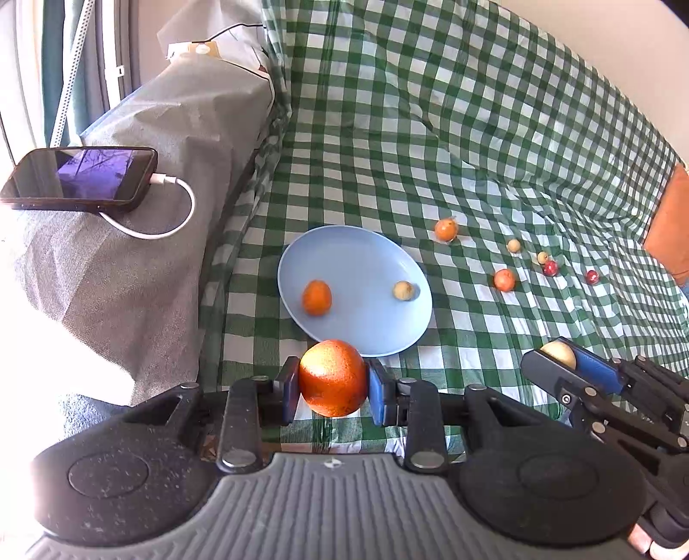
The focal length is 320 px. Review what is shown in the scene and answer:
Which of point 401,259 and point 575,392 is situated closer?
point 575,392

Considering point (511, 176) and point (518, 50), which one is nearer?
point (518, 50)

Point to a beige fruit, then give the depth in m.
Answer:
[403, 290], 0.396 m

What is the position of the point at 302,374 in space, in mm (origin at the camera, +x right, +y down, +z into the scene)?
(-14, 36, 130)

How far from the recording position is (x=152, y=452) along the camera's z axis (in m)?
0.054

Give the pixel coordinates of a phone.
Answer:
(82,179)

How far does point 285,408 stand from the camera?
0.331 feet

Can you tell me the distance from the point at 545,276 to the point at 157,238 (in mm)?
638

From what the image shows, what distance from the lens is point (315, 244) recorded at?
0.415m

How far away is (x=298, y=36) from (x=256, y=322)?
56.5 centimetres

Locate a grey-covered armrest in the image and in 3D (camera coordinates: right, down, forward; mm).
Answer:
(172,142), at (-164, -146, 270)

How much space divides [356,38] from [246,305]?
56.6 centimetres

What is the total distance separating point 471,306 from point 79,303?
1.507ft

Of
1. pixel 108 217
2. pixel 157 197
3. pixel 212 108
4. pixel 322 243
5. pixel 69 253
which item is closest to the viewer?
pixel 69 253

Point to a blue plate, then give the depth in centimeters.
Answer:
(358, 254), 43.2 centimeters

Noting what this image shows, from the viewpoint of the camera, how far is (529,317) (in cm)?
45.4

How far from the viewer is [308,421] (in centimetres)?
29.6

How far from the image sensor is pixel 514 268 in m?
0.518

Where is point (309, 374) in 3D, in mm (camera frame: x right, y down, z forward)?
(-11, 36, 128)

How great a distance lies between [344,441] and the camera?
296mm

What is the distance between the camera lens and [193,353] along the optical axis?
25.0cm

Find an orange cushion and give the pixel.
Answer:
(670, 228)
